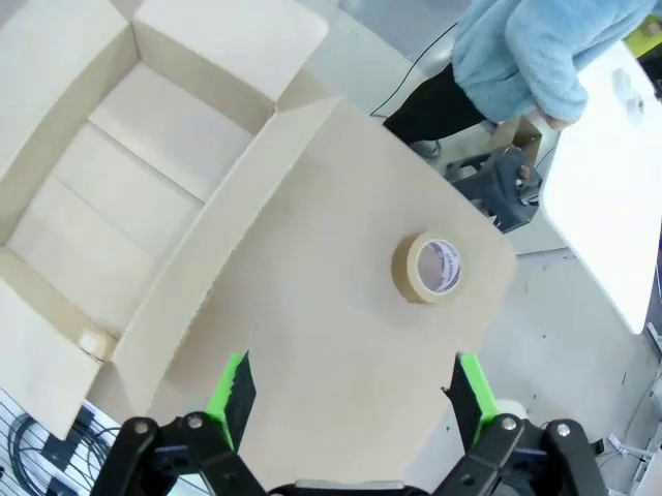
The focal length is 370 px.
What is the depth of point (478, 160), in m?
1.518
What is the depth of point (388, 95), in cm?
163.1
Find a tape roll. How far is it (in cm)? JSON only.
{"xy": [424, 286], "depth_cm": 51.3}
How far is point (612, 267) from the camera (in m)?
0.761
